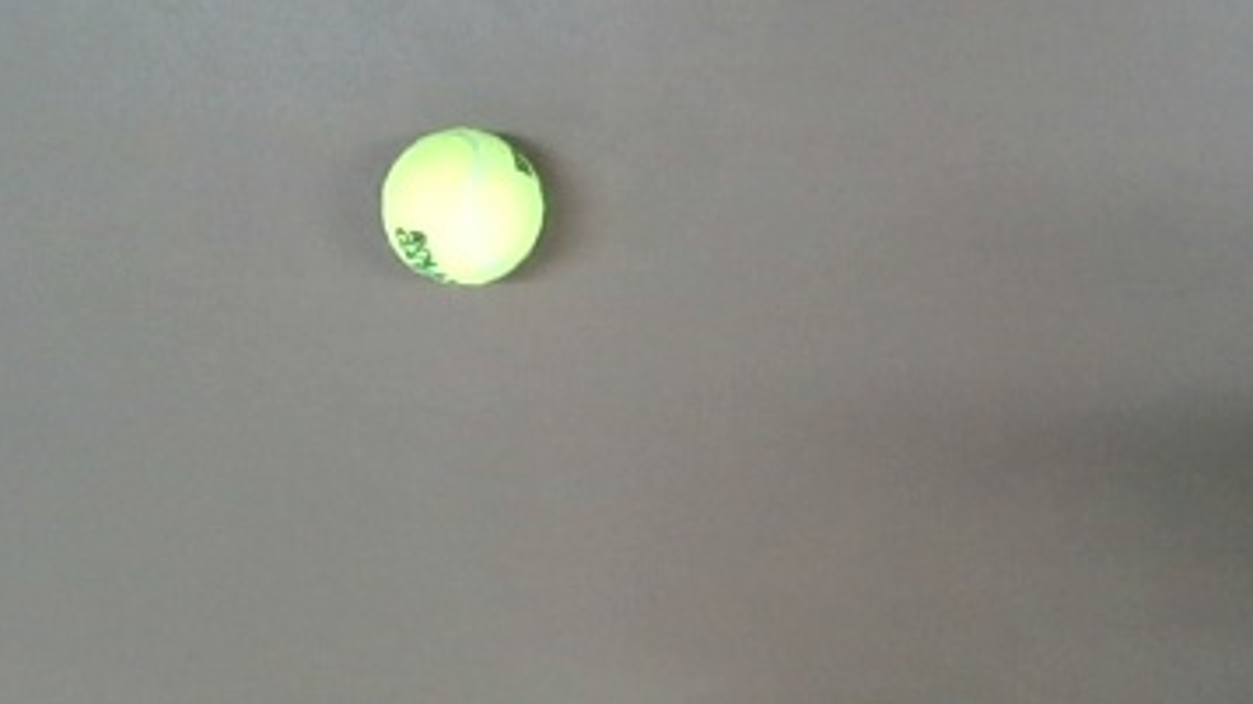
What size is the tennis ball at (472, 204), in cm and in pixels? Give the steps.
Actual size ~ 6.7 cm
Edges: (383, 204), (544, 204)
Size in the image = 544 - 383 = 161 px
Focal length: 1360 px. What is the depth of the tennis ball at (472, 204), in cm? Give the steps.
Depth = focal length * actual size / size in the image = 1360 * 6.7 / 161 = 56.6 cm
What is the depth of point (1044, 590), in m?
0.663
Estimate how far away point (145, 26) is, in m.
0.607
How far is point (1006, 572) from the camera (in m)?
0.661
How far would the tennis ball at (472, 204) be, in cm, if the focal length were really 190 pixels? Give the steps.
Depth = focal length * actual size / size in the image = 190 * 6.7 / 161 = 7.9 cm
